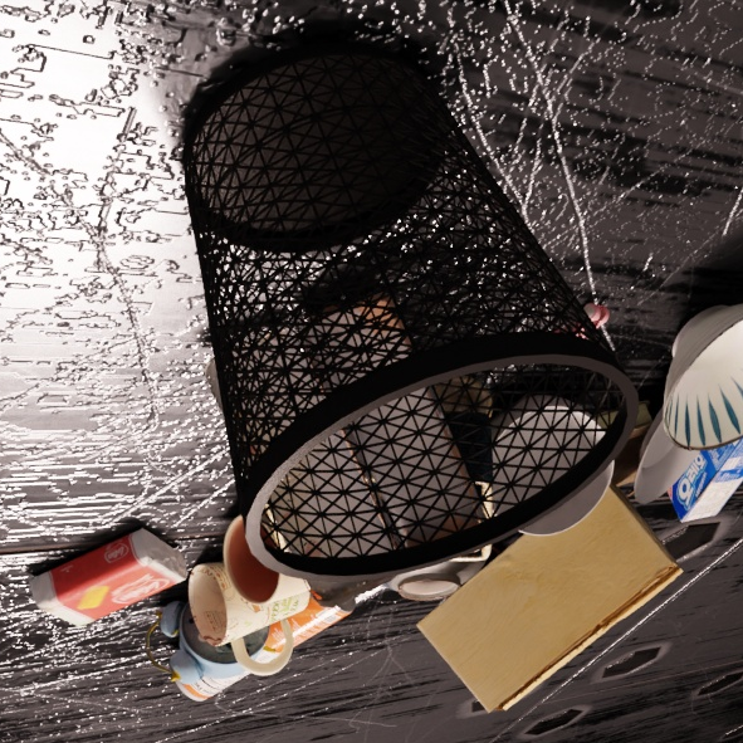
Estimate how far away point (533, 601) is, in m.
1.15
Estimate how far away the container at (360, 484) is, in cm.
98.3
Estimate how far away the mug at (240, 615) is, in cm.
114.7
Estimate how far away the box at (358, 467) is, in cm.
86.9
